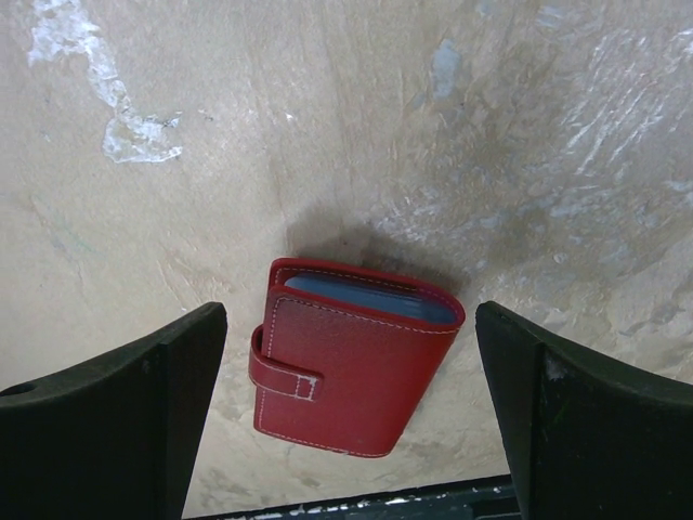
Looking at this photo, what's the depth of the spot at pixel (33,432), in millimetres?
It's about 60 mm away.
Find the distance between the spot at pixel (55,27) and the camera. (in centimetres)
That's 13.7 cm.
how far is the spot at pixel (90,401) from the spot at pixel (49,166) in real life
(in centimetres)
Approximately 14.1 cm.
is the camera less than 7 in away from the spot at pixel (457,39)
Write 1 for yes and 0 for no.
1
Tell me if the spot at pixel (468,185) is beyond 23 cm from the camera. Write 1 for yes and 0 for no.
0
